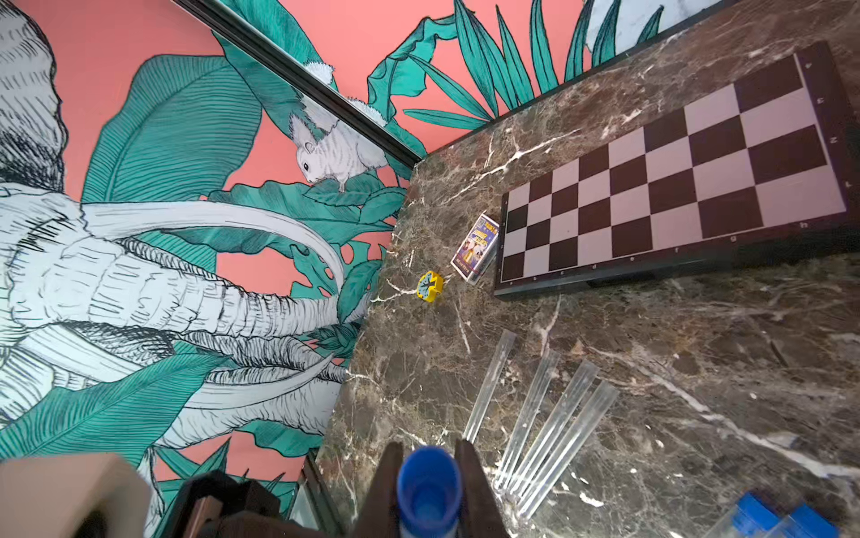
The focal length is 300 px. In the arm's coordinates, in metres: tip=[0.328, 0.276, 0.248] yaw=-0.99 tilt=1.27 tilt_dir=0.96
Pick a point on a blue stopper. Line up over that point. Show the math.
Blue stopper: at (428, 479)
Where the gripper would land: (677, 486)
Error right in the picture ≈ 0.013 m (measured in the arm's xy plane; from this camera angle, the point appears left of the landing spot)
Error up in the picture ≈ -0.008 m (measured in the arm's xy plane; from this camera angle, the point appears above the landing spot)
Picture right, in the arm's axes = (cos(yaw), sin(yaw)) = (cos(-0.99), sin(-0.99)) = (0.549, -0.836)
Picture up, in the arm's axes = (-sin(yaw), cos(yaw)) = (0.836, 0.549)
Move = error right × picture right + error up × picture up = 0.013 × (0.549, -0.836) + (-0.008) × (0.836, 0.549) = (0.000, -0.015) m
New position = tip + move = (0.328, 0.276) + (0.000, -0.015) = (0.328, 0.261) m
Distance to move = √(0.000² + (-0.015)²) = 0.015 m
Lined up already (within 0.02 m)? 0.015 < 0.02, so yes
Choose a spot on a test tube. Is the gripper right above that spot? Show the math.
Test tube: at (595, 408)
Where the gripper would land: (677, 486)
Error right in the picture ≈ -0.038 m
Error up in the picture ≈ 0.056 m
Picture right, in the arm's axes = (cos(yaw), sin(yaw)) = (cos(-0.99), sin(-0.99)) = (0.549, -0.836)
Picture up, in the arm's axes = (-sin(yaw), cos(yaw)) = (0.836, 0.549)
Move = error right × picture right + error up × picture up = -0.038 × (0.549, -0.836) + 0.056 × (0.836, 0.549) = (0.026, 0.063) m
New position = tip + move = (0.328, 0.276) + (0.026, 0.063) = (0.354, 0.339) m
Distance to move = √(0.026² + 0.063²) = 0.068 m
Lined up (within 0.02 m)? 0.068 ≥ 0.02, so no
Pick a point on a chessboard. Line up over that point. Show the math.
Chessboard: at (727, 185)
Where the gripper would land: (677, 486)
Error right in the picture ≈ 0.115 m
Error up in the picture ≈ 0.173 m
Picture right, in the arm's axes = (cos(yaw), sin(yaw)) = (cos(-0.99), sin(-0.99)) = (0.549, -0.836)
Picture up, in the arm's axes = (-sin(yaw), cos(yaw)) = (0.836, 0.549)
Move = error right × picture right + error up × picture up = 0.115 × (0.549, -0.836) + 0.173 × (0.836, 0.549) = (0.208, -0.001) m
New position = tip + move = (0.328, 0.276) + (0.208, -0.001) = (0.536, 0.275) m
Distance to move = √(0.208² + (-0.001)²) = 0.208 m
Lined up already (within 0.02 m)? 0.208 ≥ 0.02, so no
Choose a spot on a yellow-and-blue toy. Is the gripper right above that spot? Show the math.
Yellow-and-blue toy: at (431, 283)
Where the gripper would land: (677, 486)
Error right in the picture ≈ -0.242 m
Error up in the picture ≈ 0.284 m
Picture right, in the arm's axes = (cos(yaw), sin(yaw)) = (cos(-0.99), sin(-0.99)) = (0.549, -0.836)
Picture up, in the arm's axes = (-sin(yaw), cos(yaw)) = (0.836, 0.549)
Move = error right × picture right + error up × picture up = -0.242 × (0.549, -0.836) + 0.284 × (0.836, 0.549) = (0.105, 0.358) m
New position = tip + move = (0.328, 0.276) + (0.105, 0.358) = (0.433, 0.634) m
Distance to move = √(0.105² + 0.358²) = 0.373 m
Lined up (within 0.02 m)? 0.373 ≥ 0.02, so no
